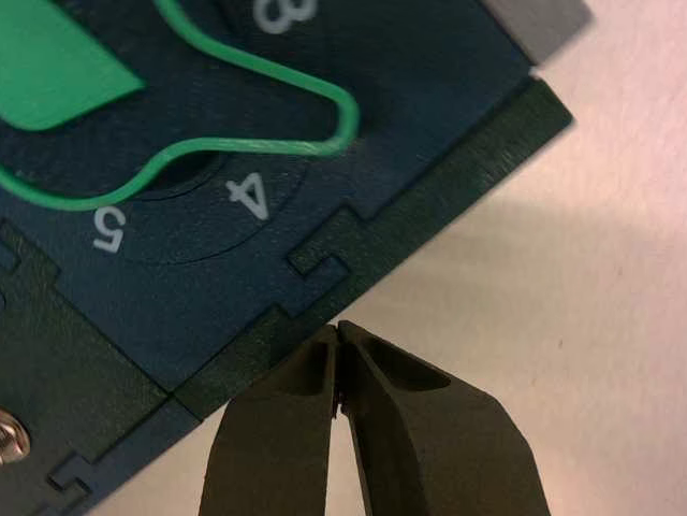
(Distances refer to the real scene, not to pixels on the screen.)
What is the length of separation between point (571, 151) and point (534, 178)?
0.049ft

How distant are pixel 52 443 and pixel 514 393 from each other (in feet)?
0.567

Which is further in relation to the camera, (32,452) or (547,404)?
(547,404)

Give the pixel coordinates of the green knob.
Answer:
(46,65)

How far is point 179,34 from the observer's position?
8.4 centimetres

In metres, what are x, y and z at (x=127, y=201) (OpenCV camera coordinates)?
(-0.047, -0.012, 0.097)

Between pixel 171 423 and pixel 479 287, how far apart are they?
0.125 meters

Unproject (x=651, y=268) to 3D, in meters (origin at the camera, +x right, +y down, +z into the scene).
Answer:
(0.113, 0.004, 0.176)

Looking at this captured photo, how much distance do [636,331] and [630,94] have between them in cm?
8.9

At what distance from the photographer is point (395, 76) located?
0.272ft

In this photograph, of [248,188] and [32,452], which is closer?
[248,188]

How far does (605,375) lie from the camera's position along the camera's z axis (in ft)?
0.627

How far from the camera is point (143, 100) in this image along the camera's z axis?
0.089 m

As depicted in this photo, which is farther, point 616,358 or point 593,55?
point 616,358

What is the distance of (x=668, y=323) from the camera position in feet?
0.595

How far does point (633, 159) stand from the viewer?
165 mm

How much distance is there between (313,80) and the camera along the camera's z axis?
8.3 cm

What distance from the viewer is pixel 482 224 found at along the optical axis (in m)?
0.178
